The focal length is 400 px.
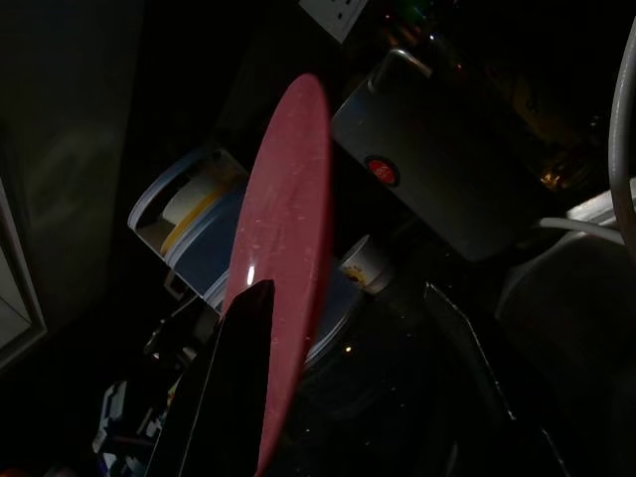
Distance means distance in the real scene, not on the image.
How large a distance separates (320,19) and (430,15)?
13.8cm

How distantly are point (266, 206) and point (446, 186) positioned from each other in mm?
238

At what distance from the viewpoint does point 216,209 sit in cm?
67.6

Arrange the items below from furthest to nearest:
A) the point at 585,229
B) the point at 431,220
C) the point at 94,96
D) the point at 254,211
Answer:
the point at 94,96 → the point at 431,220 → the point at 585,229 → the point at 254,211

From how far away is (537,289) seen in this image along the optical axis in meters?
0.421

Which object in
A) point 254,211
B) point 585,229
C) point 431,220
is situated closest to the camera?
point 254,211

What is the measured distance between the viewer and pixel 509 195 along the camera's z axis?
16.69 inches

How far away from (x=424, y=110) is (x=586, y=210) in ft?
0.620

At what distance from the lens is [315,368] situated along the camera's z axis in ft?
2.103

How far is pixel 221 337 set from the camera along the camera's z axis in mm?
81

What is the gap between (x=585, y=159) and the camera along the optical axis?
0.412 metres

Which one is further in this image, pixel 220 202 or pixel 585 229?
pixel 220 202

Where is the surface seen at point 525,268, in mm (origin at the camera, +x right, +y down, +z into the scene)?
(226, 42, 434)

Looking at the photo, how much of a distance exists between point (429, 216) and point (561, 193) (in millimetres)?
138

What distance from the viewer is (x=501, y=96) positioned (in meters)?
0.407

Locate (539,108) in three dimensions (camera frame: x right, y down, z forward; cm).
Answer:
(22.7, -12.4, 40.9)

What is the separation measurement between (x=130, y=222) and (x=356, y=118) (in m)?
0.436

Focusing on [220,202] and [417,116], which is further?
[220,202]

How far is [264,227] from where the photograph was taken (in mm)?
259

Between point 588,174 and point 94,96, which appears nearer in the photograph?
point 588,174

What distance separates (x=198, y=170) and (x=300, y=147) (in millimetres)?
531

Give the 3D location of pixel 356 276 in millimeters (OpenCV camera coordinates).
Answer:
(66, 79, 682)

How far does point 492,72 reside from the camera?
407mm
